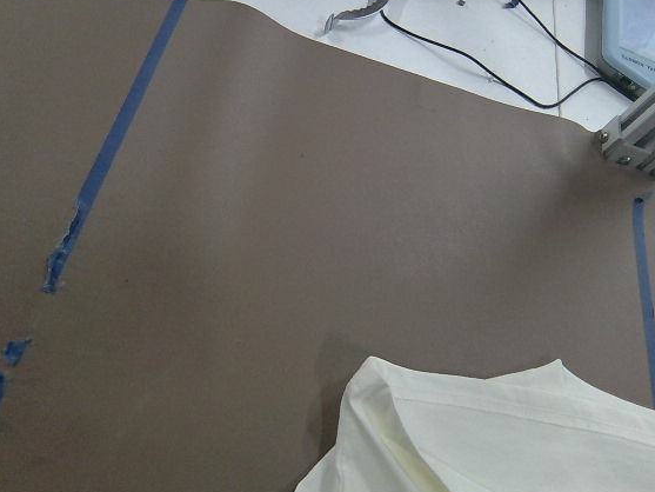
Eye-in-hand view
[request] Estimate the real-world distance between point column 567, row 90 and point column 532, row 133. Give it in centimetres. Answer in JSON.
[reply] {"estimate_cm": 25.1}
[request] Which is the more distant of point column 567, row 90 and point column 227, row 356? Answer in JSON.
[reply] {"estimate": "point column 567, row 90"}
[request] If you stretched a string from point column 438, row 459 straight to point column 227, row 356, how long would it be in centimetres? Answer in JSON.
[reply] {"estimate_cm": 13.0}
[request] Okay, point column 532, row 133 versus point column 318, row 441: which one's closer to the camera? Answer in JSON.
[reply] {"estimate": "point column 318, row 441"}
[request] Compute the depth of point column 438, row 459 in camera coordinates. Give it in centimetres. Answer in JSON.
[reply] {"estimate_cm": 30.2}
